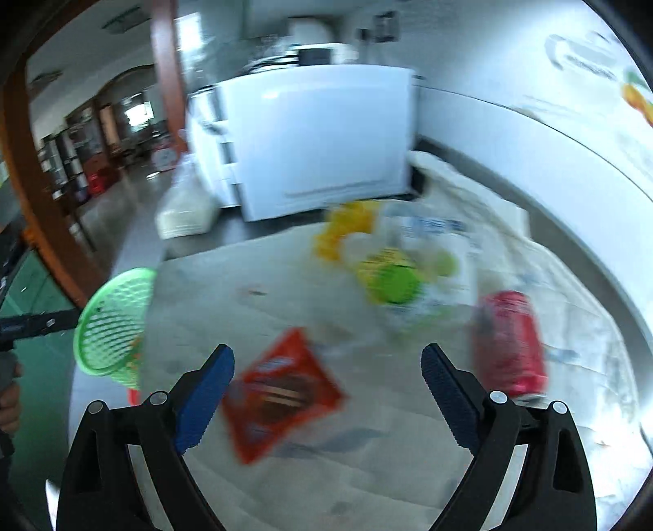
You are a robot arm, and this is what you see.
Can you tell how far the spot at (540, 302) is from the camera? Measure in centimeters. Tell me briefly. The spot at (540, 302) lies at roughly 22.0 cm from the camera.
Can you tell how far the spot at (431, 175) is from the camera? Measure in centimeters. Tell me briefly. The spot at (431, 175) lies at roughly 31.1 cm from the camera.
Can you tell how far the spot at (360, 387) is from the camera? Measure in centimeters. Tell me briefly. The spot at (360, 387) lies at roughly 21.8 cm from the camera.
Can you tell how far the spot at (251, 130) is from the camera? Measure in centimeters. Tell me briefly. The spot at (251, 130) lies at roughly 28.7 cm from the camera.
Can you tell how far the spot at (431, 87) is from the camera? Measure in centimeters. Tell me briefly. The spot at (431, 87) lies at roughly 32.6 cm from the camera.
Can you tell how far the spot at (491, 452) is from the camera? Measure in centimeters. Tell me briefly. The spot at (491, 452) lies at roughly 4.3 cm from the camera.
